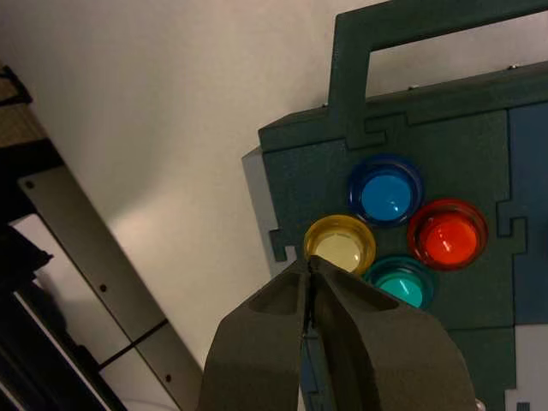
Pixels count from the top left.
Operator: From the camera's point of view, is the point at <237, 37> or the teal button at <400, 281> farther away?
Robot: the point at <237, 37>
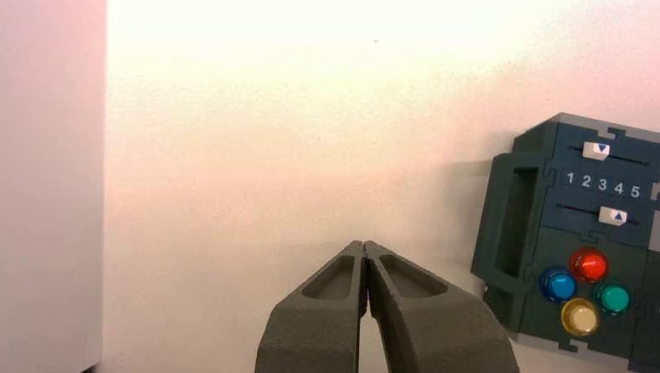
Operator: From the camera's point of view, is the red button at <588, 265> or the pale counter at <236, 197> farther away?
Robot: the pale counter
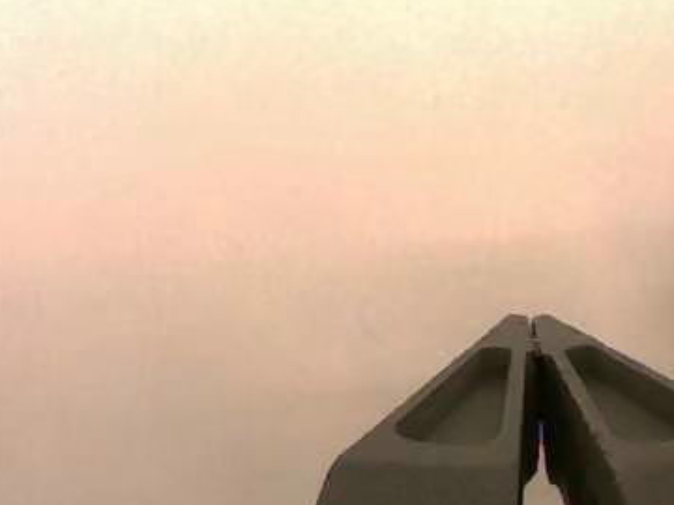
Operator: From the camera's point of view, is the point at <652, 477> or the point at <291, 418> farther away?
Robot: the point at <291, 418>
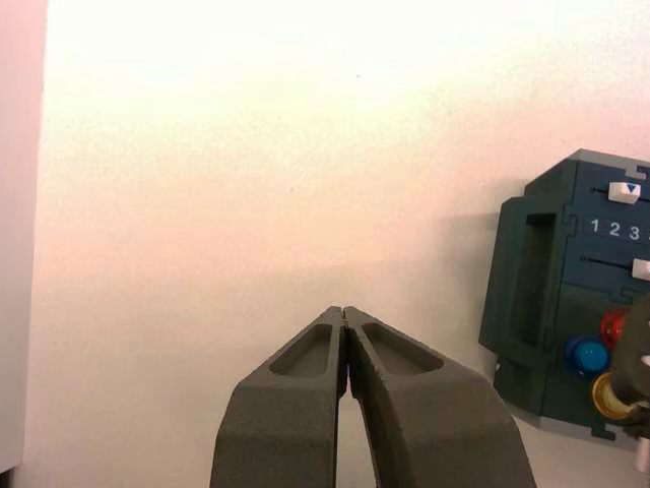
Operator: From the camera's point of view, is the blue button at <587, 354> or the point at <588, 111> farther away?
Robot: the point at <588, 111>
